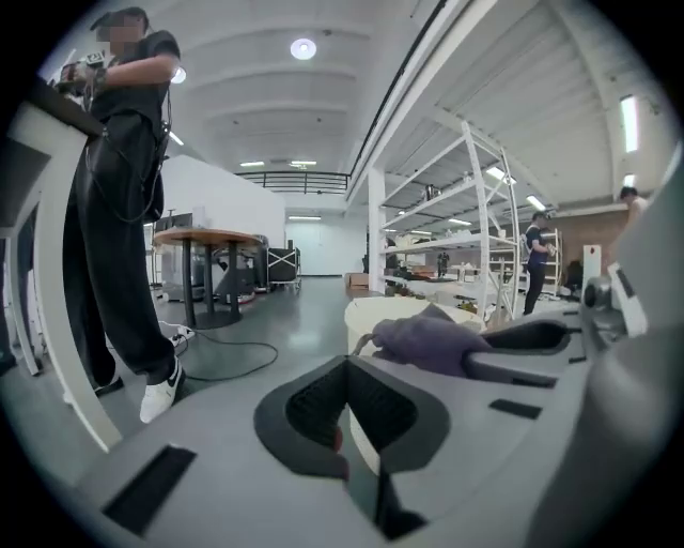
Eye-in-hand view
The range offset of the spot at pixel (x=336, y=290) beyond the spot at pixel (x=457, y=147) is 2.07 metres.
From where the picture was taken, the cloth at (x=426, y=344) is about 0.13 metres away.
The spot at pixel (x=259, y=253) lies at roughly 2.60 metres from the camera.
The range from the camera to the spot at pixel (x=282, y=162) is 6.32 metres.
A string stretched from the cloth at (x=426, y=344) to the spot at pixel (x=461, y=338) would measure 0.03 metres.
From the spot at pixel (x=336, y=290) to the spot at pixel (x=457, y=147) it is 2.75 metres.
